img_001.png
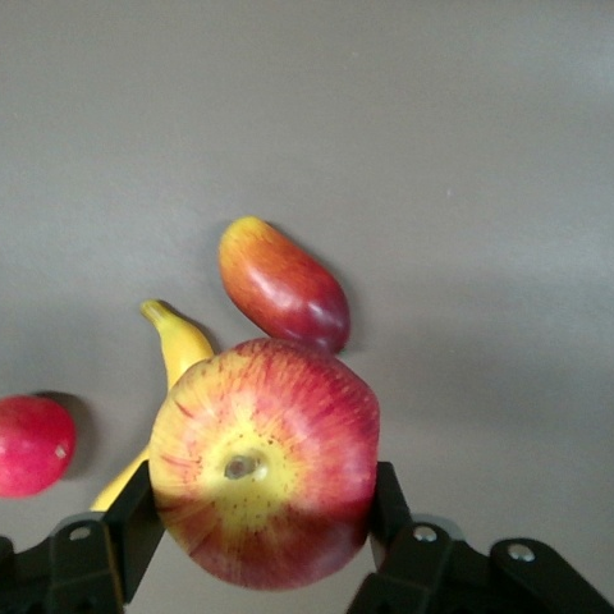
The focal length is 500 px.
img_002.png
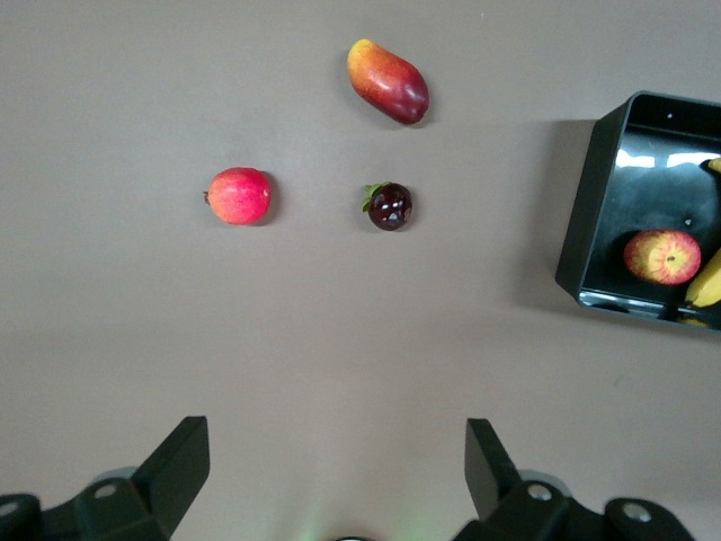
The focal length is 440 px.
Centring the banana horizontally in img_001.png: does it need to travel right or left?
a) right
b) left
a) right
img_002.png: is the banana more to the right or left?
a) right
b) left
a) right
